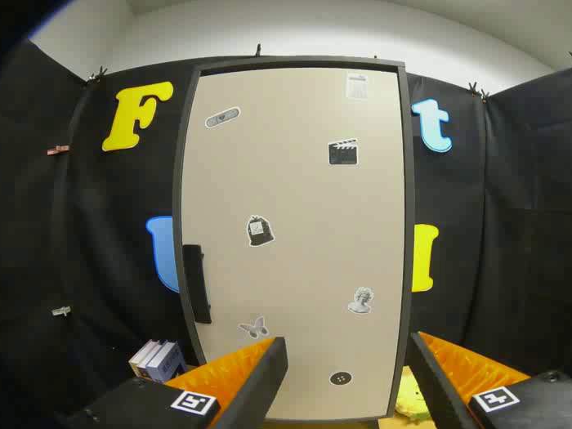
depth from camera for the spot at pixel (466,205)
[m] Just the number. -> 0.975
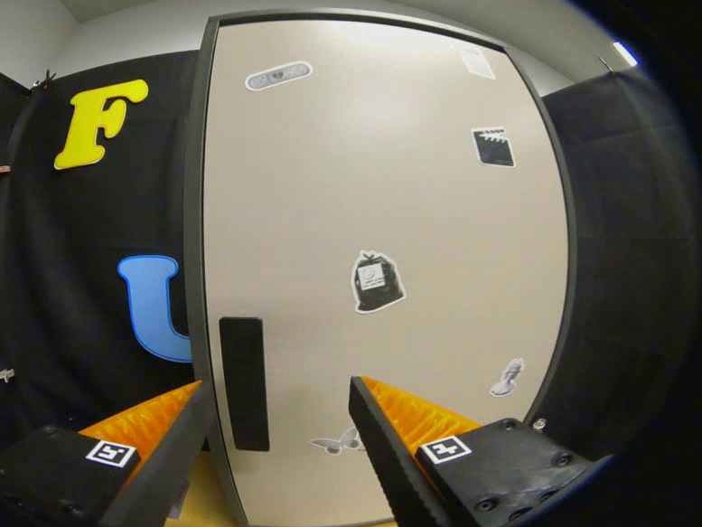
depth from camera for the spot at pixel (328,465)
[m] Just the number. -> 0.237
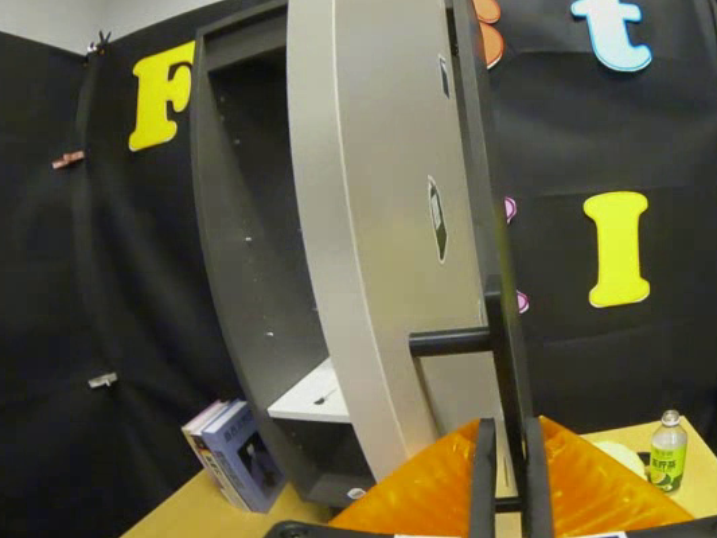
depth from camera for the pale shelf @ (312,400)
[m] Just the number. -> 0.187
